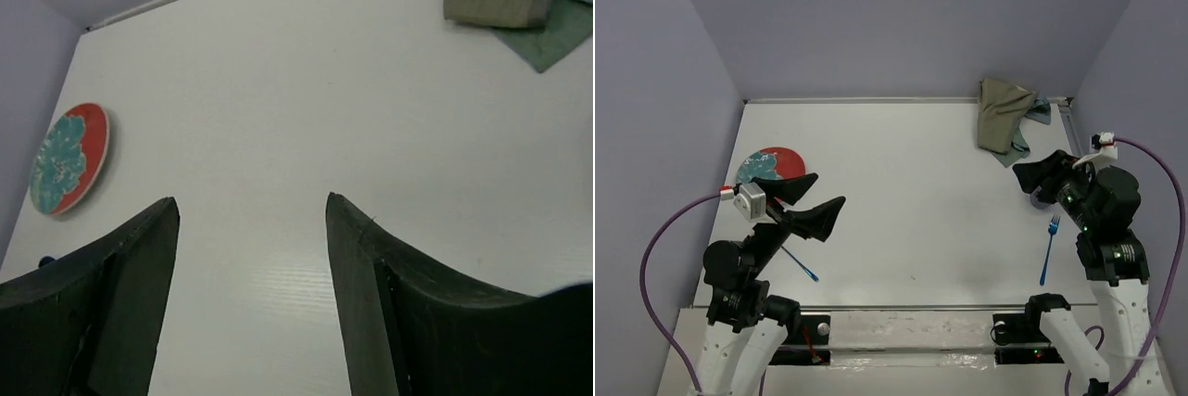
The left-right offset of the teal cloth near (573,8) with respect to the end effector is 29.4 cm to the right.
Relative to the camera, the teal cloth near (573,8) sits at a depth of 41.0 cm.
